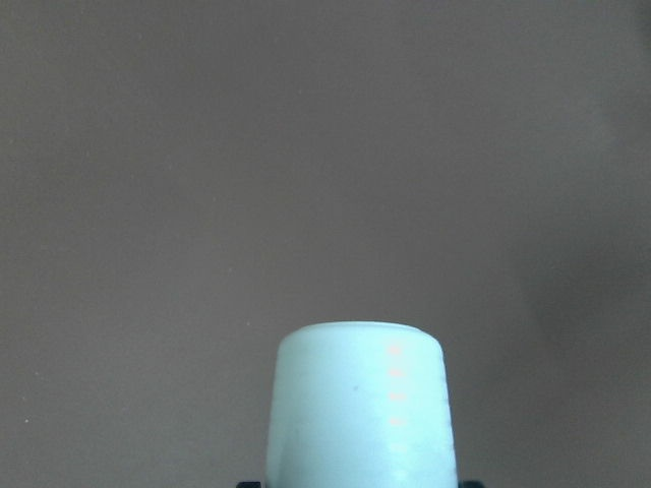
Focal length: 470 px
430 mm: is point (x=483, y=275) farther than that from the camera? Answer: Nope
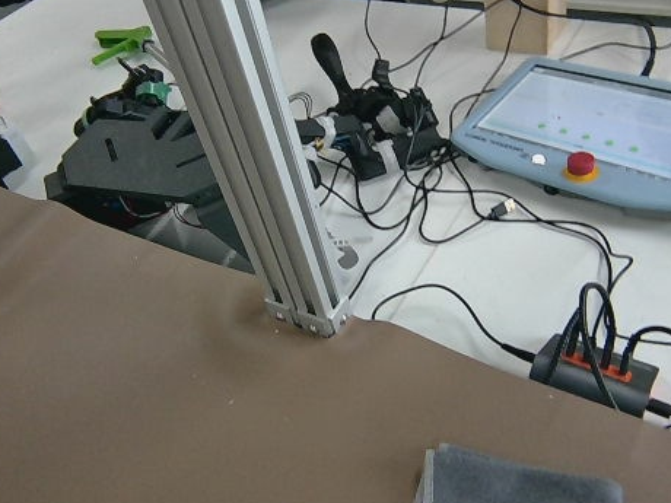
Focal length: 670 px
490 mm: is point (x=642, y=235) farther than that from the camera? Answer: Yep
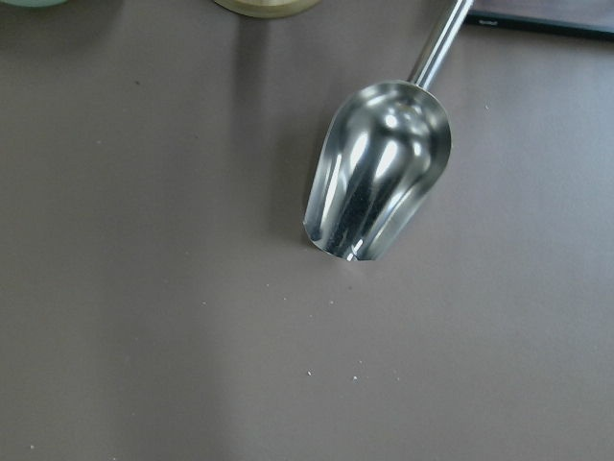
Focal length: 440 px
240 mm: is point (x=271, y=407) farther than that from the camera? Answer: Yep
